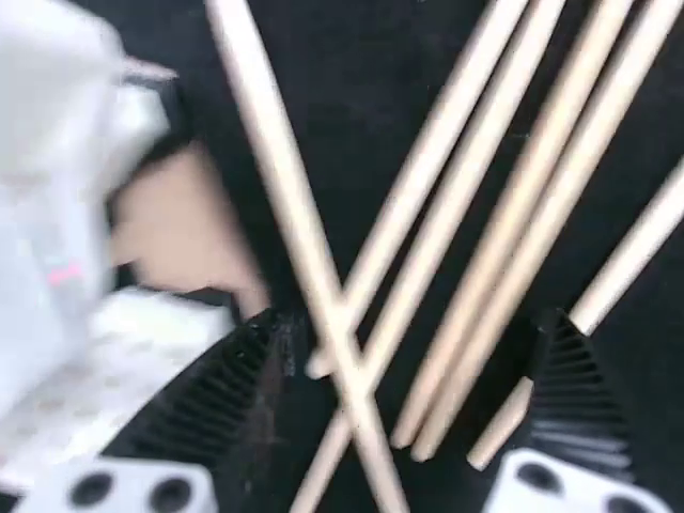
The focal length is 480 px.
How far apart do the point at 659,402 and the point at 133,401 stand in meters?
0.142

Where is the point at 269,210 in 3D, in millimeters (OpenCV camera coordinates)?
(-17, -10, 125)

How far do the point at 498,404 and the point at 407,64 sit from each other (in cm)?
9.3

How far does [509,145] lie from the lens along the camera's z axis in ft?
0.390

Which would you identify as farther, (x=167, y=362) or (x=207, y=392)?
(x=167, y=362)

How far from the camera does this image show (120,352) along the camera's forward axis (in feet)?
0.425

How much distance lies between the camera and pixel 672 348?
12.7 centimetres

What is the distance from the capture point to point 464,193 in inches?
4.74

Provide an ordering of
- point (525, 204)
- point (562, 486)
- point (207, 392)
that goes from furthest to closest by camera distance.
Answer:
1. point (525, 204)
2. point (207, 392)
3. point (562, 486)

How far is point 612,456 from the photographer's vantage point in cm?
8.0

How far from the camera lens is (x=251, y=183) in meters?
0.123

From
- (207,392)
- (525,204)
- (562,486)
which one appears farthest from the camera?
(525,204)

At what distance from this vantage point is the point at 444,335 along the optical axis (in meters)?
0.131

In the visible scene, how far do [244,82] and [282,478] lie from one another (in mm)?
112

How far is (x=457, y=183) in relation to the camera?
4.72 inches

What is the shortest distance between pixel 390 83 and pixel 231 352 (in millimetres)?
72

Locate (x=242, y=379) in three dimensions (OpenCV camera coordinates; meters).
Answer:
(-0.019, 0.027, 0.100)

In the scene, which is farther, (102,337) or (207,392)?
(102,337)

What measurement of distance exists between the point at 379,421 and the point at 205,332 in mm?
55

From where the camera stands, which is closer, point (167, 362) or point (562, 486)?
point (562, 486)

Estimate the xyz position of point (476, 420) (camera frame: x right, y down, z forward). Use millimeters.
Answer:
(39, 48, 137)

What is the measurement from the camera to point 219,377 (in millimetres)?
99

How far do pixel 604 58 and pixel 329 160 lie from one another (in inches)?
2.68
